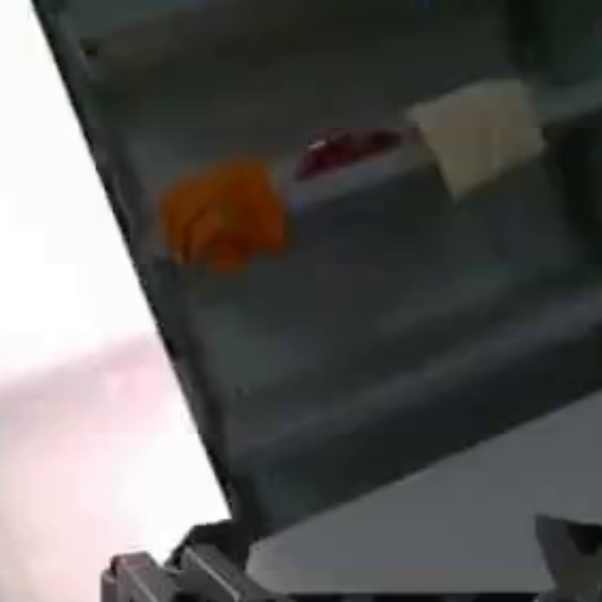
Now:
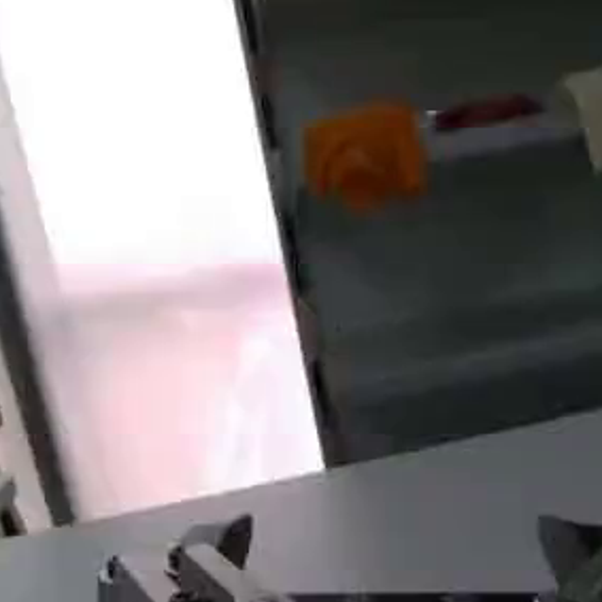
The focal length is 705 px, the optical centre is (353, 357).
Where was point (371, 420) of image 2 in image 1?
[284, 477]
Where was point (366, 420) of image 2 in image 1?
[278, 479]
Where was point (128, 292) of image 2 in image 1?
[15, 385]
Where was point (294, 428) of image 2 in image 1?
[214, 493]
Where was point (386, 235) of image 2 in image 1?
[268, 285]
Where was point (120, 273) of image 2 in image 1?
[2, 367]
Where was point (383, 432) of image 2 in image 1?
[302, 482]
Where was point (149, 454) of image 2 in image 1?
[66, 548]
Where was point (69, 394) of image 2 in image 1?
out of view
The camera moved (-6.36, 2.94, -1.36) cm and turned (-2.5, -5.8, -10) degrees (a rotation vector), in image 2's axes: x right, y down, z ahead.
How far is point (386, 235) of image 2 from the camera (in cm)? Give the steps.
Match in image 1: (268, 285)
Lens distortion: small
Without the rotation = (268, 285) rotated by (2.5, 5.8, 10) degrees = (356, 247)
Disparity in x = 356 - 386 = -30 px
Pixels from centre = 356 - 353 = 3 px
Depth = (focal length * move right - pixels from centre * move ahead) / disparity = (705 * (-6.36) - 3 * (-1.36)) / (-30) = (-4483.8 - (-4.08)) / (-30) = -4479.72 / (-30) = 149.3 cm
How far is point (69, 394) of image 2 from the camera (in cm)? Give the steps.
Match in image 1: out of view, so can't triangulate
Estimated depth ≈ 173.7 cm
